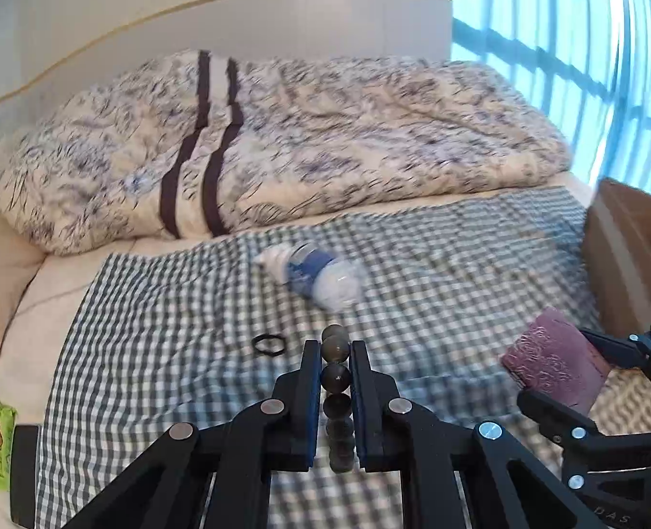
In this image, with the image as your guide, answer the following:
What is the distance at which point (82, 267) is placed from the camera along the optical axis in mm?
465

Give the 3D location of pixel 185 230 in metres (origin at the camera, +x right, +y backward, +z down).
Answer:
(-0.254, -0.497, -0.064)

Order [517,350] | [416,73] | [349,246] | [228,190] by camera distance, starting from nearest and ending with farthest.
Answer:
[517,350]
[349,246]
[228,190]
[416,73]

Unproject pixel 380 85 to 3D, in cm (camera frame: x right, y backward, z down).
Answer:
(15.0, -70.9, -50.0)

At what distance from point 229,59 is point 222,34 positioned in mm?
289

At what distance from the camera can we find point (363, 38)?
94.6cm

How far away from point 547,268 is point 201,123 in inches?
30.99

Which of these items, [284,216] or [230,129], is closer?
[284,216]

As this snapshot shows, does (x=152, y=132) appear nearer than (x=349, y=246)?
No

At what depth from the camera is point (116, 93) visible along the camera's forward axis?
56.4 cm

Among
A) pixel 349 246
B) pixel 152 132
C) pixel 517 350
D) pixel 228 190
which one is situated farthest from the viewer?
pixel 152 132

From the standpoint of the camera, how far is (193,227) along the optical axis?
0.498m

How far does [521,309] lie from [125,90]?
1005mm

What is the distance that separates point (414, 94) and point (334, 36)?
0.548m

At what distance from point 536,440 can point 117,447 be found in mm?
430

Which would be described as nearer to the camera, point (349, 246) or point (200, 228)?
point (349, 246)

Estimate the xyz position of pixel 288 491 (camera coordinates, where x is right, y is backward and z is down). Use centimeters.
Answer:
(-3.3, -20.0, 19.5)

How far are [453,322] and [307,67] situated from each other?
0.829m

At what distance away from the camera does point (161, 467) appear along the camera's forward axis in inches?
1.89

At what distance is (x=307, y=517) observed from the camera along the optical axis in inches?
7.09

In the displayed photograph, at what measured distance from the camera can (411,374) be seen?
27.8 cm

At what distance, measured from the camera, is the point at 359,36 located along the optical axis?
3.086 ft

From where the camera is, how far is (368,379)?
8.8cm
